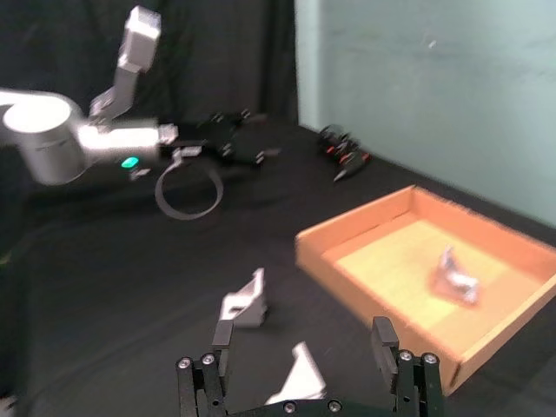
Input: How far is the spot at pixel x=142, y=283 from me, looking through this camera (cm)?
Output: 37.4 cm
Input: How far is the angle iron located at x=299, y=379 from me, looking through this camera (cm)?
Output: 24.1 cm
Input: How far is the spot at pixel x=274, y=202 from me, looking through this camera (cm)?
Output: 52.1 cm
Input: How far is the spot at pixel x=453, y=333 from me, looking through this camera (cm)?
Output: 31.0 cm
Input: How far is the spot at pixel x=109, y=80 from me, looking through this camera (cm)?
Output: 79.5 cm
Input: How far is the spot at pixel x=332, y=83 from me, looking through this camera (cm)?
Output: 110.6 cm
